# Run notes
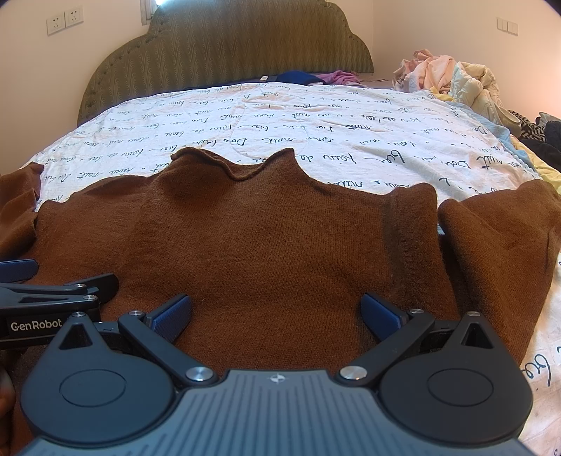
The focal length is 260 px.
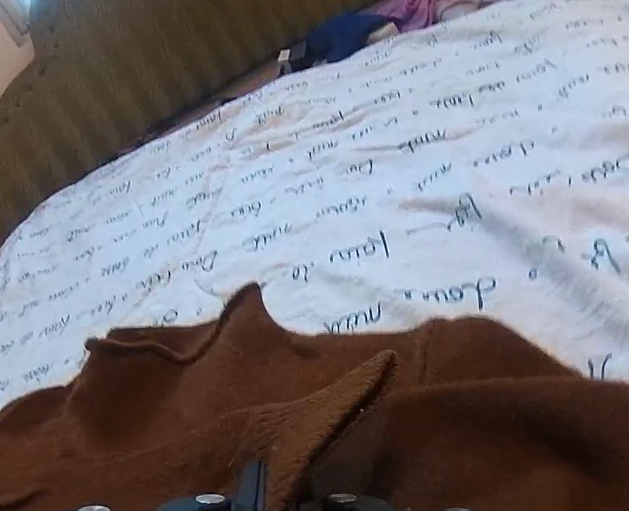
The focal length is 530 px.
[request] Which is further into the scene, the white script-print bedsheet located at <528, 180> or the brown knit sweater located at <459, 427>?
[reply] white script-print bedsheet
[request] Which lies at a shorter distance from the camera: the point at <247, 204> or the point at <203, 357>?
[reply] point at <203, 357>
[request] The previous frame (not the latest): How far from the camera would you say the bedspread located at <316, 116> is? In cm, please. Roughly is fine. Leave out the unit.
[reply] 44
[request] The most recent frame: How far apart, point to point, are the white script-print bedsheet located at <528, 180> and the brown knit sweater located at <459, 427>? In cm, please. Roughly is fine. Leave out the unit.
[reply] 17
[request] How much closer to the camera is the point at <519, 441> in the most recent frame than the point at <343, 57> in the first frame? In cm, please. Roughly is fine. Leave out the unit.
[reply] 142
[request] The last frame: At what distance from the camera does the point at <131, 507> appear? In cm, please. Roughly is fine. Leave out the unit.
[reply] 18
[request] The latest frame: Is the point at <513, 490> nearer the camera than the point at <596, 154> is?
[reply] Yes.
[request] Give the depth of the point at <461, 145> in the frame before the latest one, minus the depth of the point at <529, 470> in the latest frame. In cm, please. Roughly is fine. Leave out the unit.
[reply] 17
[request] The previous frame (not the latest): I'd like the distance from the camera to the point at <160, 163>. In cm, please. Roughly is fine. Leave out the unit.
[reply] 30
